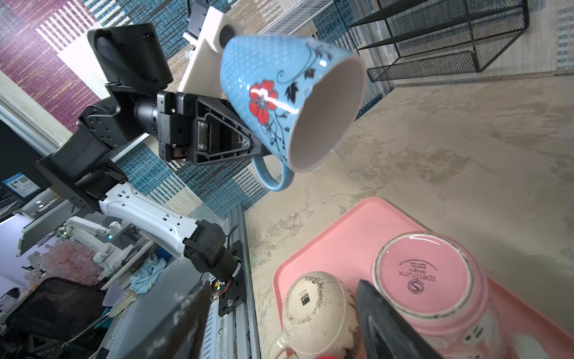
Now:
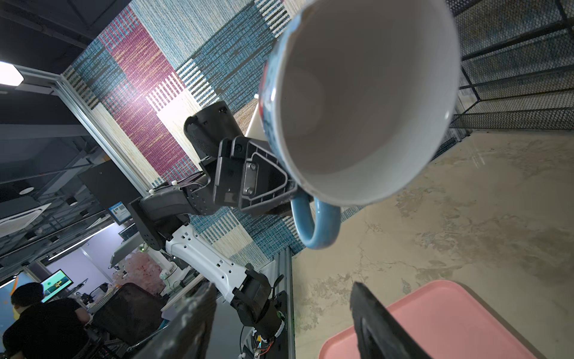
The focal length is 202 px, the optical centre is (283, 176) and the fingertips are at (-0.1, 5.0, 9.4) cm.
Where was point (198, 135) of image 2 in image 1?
[111, 56]
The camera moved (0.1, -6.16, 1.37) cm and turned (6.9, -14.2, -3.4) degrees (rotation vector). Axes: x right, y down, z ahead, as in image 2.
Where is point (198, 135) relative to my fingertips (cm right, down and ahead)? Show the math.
Match in image 1: (111, 56)
Lens distortion: small, but non-square pixels can throw off triangulation
Depth by eye ≈ 26.0 cm
Right of the camera ≈ -11.0 cm
Down from the camera ≈ -4.9 cm
Offset = (right, down, depth) - fingertips = (-11.0, -4.9, 26.0) - (-0.1, 5.0, 9.4) = (-10.9, -9.9, 16.6) cm
If I closed now, would that point be between the fingertips? no
